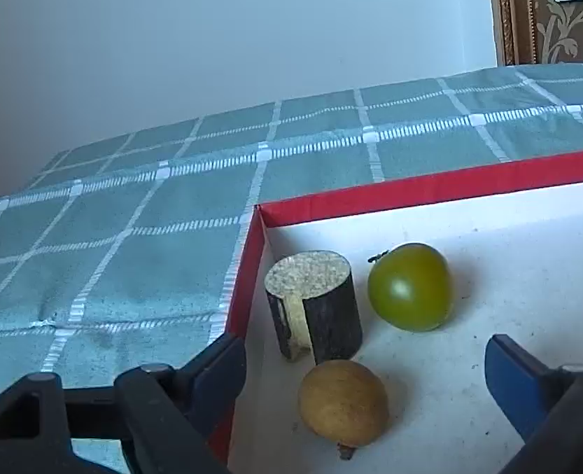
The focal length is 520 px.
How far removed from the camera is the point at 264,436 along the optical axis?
0.172m

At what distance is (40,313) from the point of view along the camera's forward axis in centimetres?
27.8

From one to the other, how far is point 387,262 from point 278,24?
24.38 inches

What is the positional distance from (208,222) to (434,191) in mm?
152

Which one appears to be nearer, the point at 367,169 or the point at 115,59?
the point at 367,169

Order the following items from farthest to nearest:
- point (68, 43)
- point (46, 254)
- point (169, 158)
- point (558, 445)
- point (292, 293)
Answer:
point (68, 43)
point (169, 158)
point (46, 254)
point (292, 293)
point (558, 445)

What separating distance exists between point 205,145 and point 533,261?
1.132ft

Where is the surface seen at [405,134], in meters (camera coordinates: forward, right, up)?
(0.410, 0.091, 0.083)

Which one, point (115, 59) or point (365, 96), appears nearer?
point (365, 96)

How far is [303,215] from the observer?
0.851 feet

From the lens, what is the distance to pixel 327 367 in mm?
161

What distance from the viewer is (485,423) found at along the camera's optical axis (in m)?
0.155

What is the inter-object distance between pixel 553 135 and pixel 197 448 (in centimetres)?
36.9

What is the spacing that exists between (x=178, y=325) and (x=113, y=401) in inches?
6.01

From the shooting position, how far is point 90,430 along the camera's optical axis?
0.093 m

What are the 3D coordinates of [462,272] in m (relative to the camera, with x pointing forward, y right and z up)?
(0.227, 0.077, -0.016)

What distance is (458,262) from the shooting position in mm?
233

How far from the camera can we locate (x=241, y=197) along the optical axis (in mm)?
365

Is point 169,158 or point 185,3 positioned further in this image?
point 185,3

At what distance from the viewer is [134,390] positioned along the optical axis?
93 mm

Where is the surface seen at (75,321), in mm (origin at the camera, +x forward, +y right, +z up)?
(263, -118, -46)

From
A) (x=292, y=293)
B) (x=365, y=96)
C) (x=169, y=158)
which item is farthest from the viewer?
(x=365, y=96)

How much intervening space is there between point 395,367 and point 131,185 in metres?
0.315
